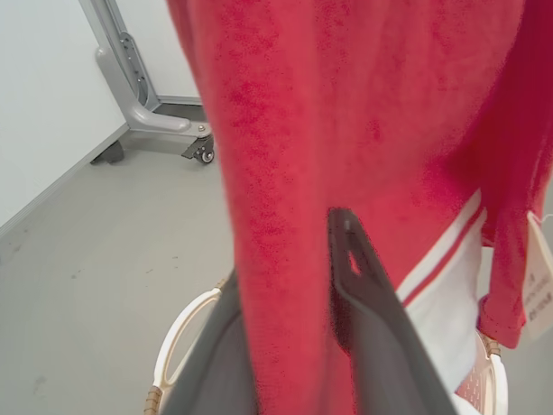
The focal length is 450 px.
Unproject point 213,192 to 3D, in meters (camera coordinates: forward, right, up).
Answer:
(0.887, -0.127, 0.030)

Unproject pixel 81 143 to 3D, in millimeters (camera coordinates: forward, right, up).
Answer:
(898, -395, 129)

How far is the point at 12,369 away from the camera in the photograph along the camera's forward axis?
2.207 ft

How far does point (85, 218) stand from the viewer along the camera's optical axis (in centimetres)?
91.0

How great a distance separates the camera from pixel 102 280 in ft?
2.528

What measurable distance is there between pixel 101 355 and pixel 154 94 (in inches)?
25.41

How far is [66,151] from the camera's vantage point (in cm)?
86.8

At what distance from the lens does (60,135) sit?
0.851 meters

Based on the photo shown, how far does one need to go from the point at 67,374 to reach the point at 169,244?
0.254 metres

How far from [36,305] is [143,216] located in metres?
0.235

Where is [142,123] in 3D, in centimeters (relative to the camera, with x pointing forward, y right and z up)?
(96.3, -29.4, 18.4)

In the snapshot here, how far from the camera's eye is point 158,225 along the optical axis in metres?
0.845

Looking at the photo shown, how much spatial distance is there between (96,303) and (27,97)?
0.382 m

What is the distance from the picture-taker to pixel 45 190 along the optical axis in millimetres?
846

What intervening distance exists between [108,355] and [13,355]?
0.164 m

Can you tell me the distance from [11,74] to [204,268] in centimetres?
46.5

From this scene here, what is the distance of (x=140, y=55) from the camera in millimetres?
1008

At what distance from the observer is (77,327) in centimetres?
70.8
